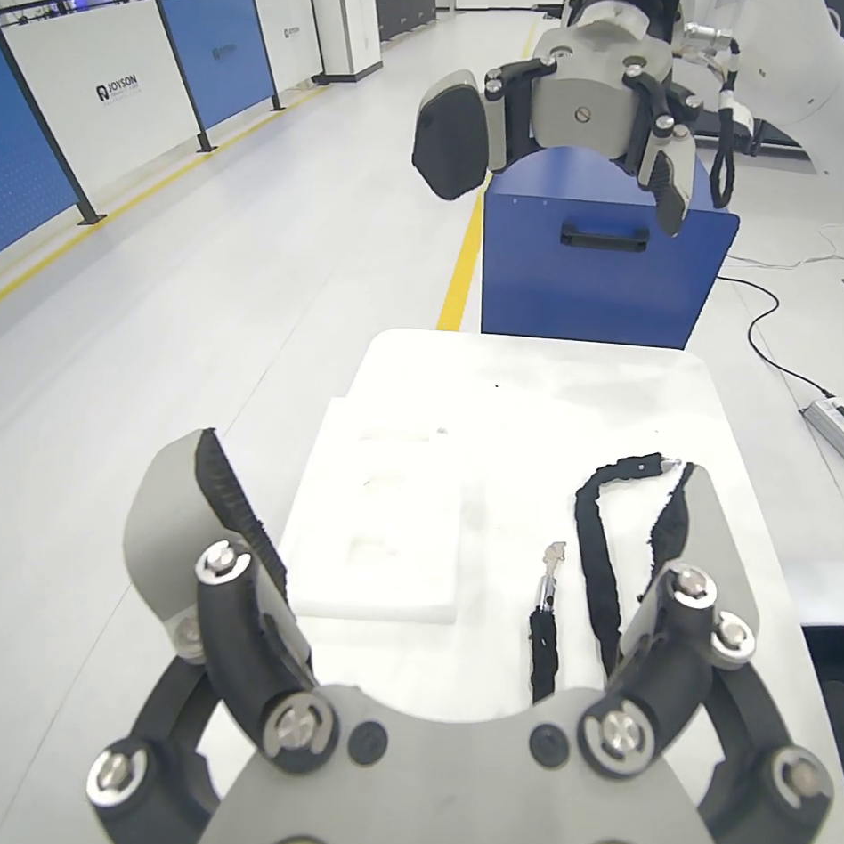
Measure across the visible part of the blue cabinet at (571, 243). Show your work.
Physical size ≈ 40.3 cm
Edges: (484, 236), (726, 257)
Apparent size = √((726 - 484)² + (257 - 236)²) = 243 px
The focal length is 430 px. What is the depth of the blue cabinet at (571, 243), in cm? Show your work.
Depth = focal length · physical size / apparent size = 430 · 40.3 / 243 = 71.3 cm
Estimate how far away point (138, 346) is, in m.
1.780
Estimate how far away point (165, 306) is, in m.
1.986
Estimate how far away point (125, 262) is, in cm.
229.9
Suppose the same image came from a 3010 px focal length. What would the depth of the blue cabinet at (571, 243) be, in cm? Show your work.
Depth = focal length · physical size / apparent size = 3010 · 40.3 / 243 = 499.2 cm
